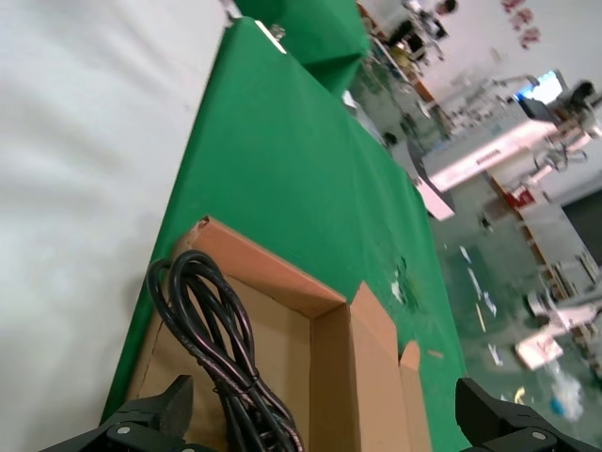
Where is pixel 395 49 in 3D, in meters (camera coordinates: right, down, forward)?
(1.421, -2.750, 5.626)

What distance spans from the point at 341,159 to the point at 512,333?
3921mm

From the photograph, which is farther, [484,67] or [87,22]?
[484,67]

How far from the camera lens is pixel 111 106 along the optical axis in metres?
0.338

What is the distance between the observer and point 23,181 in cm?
24.8

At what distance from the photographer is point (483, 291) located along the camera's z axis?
3788mm

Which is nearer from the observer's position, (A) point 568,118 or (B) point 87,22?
(B) point 87,22

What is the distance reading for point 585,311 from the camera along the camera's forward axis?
4.566 meters

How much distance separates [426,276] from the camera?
732 mm

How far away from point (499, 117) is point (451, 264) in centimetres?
134.4

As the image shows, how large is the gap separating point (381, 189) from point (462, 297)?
281.2cm

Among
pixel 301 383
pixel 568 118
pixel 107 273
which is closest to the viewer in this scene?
pixel 107 273

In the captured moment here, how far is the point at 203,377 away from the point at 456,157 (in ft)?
10.134

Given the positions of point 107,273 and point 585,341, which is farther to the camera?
point 585,341

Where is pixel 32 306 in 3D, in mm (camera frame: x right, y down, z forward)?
(-163, 47, 219)

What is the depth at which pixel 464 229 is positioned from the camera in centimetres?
440.7

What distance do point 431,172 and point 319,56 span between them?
213.3 centimetres

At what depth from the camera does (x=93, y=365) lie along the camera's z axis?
0.229 metres

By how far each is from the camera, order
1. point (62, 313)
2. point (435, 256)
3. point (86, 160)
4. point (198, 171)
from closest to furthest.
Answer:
point (62, 313) < point (86, 160) < point (198, 171) < point (435, 256)

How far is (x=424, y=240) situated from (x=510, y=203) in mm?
7707

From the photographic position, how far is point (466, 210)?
4967 mm

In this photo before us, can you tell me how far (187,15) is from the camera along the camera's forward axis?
520 millimetres

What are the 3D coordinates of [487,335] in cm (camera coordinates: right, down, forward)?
(162.0, 93.9, 321.0)
